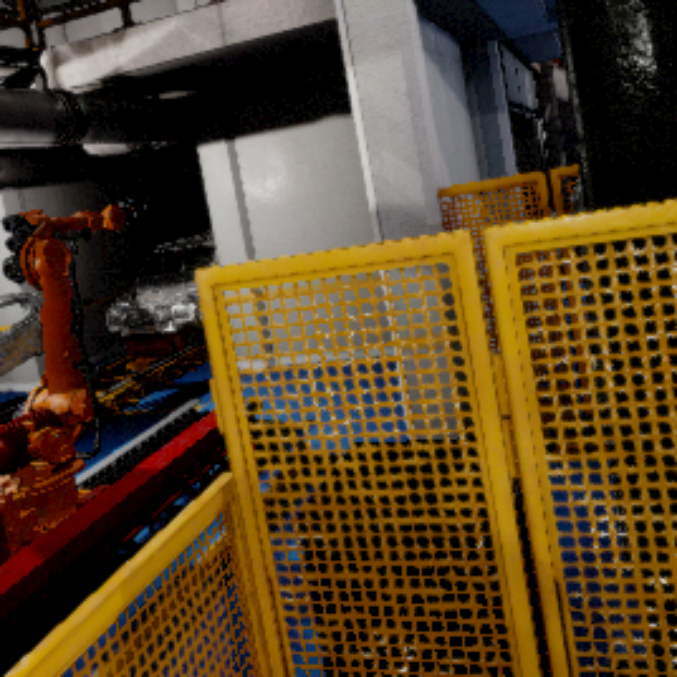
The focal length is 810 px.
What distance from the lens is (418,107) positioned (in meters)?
6.30

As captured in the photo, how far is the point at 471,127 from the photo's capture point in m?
9.82

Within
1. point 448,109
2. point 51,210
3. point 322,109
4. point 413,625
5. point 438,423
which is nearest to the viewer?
point 413,625

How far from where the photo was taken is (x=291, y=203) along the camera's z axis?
10890mm

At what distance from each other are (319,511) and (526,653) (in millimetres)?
798

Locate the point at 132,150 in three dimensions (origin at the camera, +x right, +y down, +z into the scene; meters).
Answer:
(-2.56, -2.34, 9.58)

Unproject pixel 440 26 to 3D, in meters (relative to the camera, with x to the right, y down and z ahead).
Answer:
(1.01, -3.21, 8.04)

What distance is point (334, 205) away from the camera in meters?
10.7

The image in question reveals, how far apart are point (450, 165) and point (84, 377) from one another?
431 centimetres

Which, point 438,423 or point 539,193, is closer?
point 539,193

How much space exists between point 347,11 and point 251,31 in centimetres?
103

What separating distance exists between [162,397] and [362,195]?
3783 millimetres

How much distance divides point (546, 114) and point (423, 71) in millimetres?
11654

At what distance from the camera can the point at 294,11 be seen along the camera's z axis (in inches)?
262

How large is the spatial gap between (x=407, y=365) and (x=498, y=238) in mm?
4343

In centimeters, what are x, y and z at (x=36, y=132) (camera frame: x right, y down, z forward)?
(-259, -177, 658)

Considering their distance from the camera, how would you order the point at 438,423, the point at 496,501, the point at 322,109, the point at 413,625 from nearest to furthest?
the point at 496,501, the point at 413,625, the point at 438,423, the point at 322,109

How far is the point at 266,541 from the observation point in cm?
301

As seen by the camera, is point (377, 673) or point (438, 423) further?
point (438, 423)

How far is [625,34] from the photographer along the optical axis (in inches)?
111

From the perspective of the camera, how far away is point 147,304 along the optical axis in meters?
13.6

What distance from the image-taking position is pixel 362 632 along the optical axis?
3.22 m

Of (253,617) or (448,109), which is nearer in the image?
(253,617)
